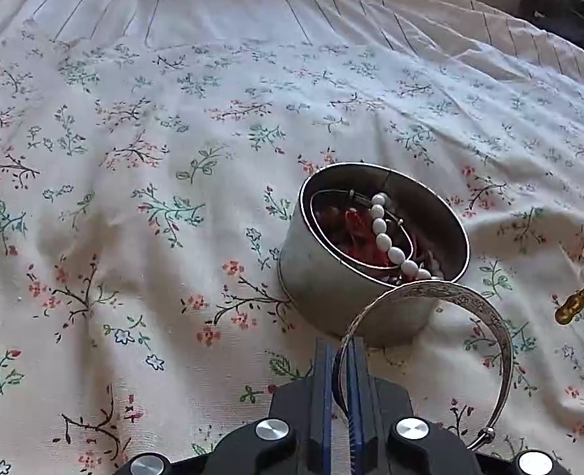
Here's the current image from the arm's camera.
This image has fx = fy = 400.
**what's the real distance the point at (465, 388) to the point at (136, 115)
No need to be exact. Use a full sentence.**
A string stretched from the point at (465, 388) to the point at (136, 115) would measure 13 in.

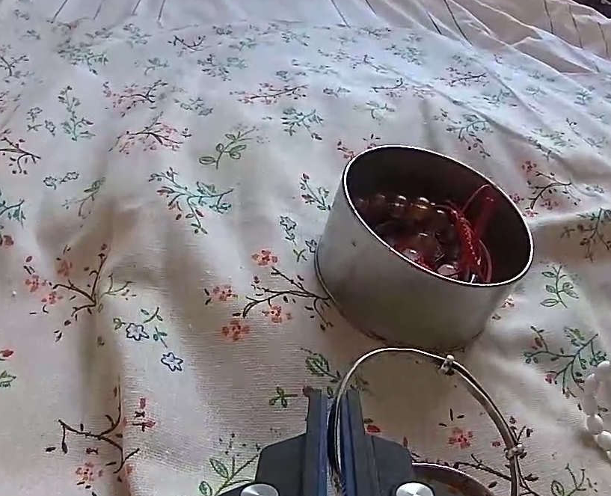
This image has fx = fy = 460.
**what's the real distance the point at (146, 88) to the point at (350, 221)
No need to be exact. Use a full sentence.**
A string stretched from the point at (146, 88) to the point at (350, 221) would measure 10 in.

